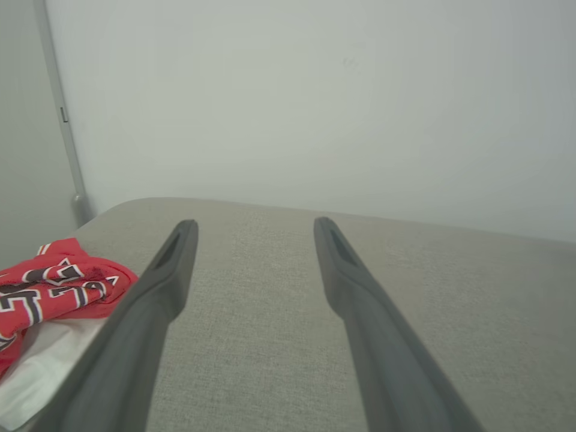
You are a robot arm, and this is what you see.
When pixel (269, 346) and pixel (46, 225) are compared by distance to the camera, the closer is pixel (269, 346).
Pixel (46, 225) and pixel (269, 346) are 71.1 centimetres apart.
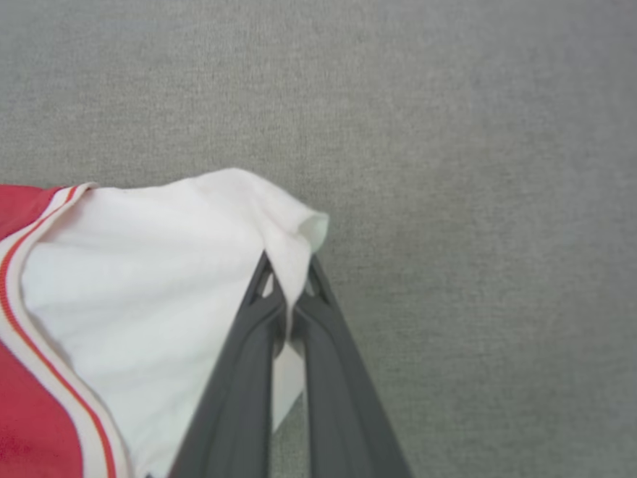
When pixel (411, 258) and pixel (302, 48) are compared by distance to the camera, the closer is pixel (411, 258).
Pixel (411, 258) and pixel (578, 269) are 7.6 centimetres apart.
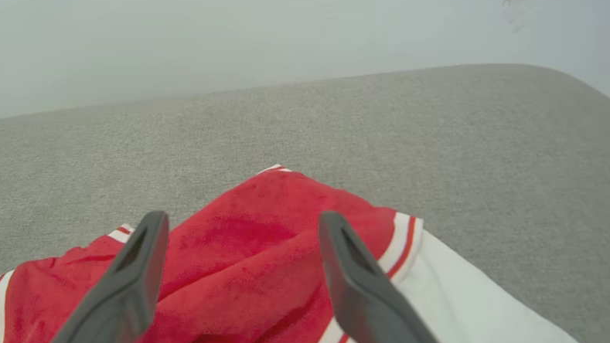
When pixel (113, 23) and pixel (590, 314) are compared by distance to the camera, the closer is pixel (590, 314).
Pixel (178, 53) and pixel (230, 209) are 45.6 centimetres apart.
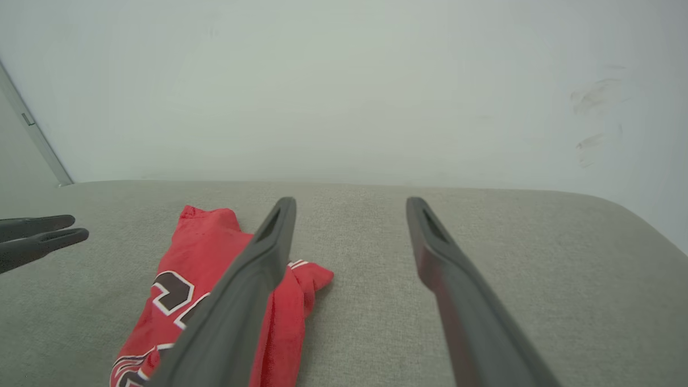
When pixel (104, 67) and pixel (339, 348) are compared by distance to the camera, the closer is pixel (339, 348).
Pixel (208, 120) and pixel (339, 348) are 61.5 centimetres apart.
